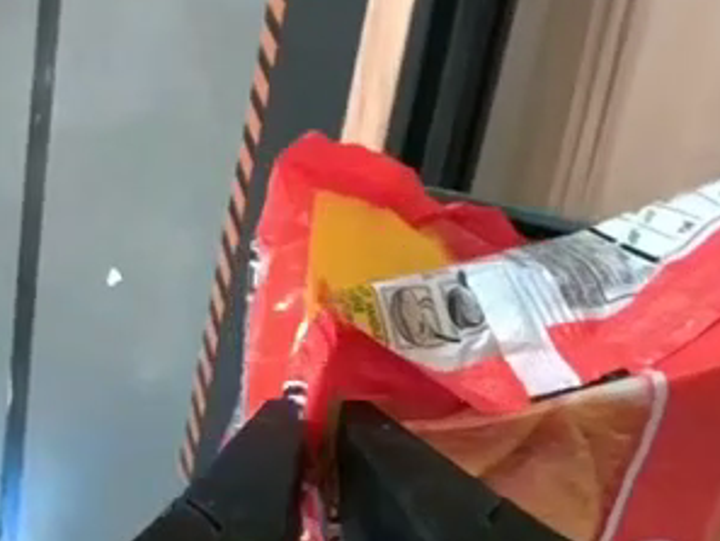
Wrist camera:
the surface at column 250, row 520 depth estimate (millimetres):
68
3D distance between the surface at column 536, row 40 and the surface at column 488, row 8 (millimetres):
15
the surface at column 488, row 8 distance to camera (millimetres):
208
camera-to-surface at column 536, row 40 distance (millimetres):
211
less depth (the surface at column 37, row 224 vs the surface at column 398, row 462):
surface at column 398, row 462
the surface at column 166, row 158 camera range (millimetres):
1442
